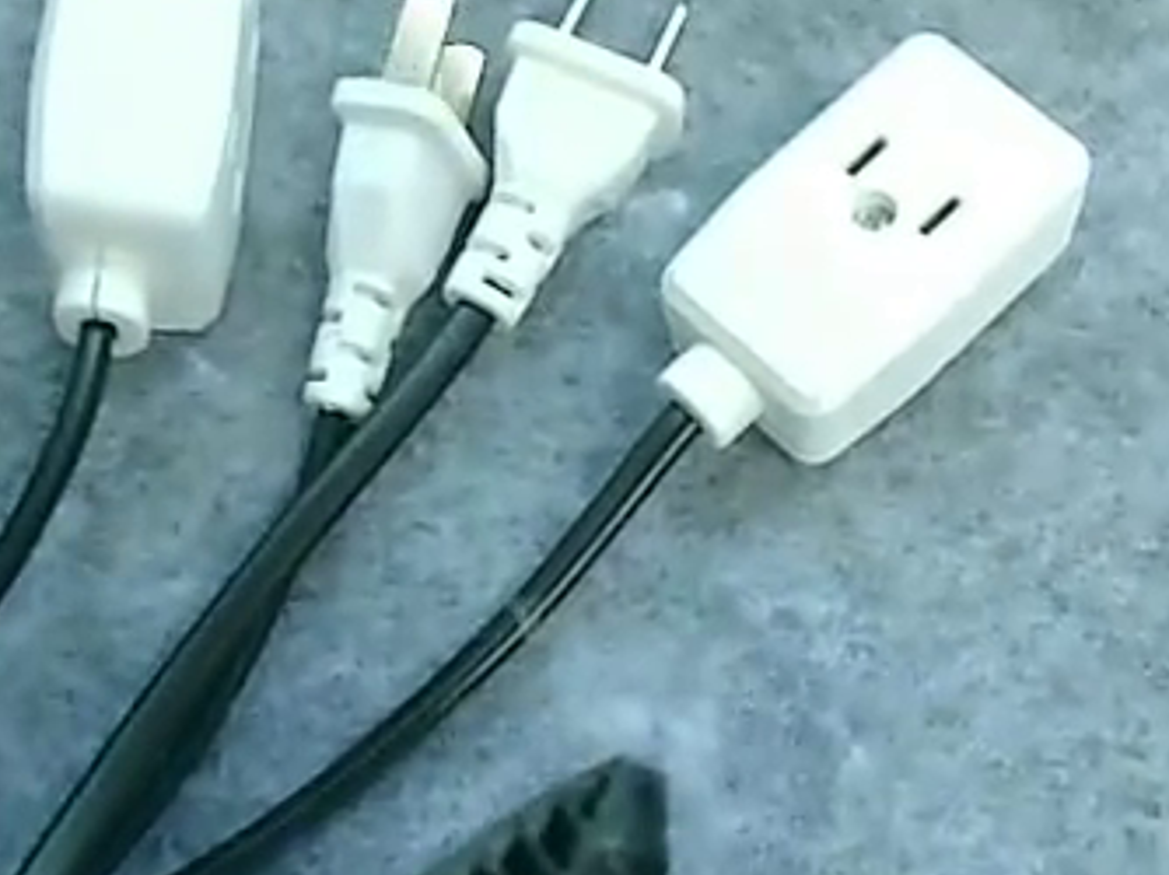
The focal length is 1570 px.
> Which side of the two-prong plug located at (582, 120), left or right from the camera's view, is farther from the white plug located at (869, 250) for a hand to reach in?
Left.
> To stack the white plug located at (869, 250) on top of the two-prong plug located at (582, 120), which way across the picture must the white plug located at (869, 250) be moved, left or right?
Left.
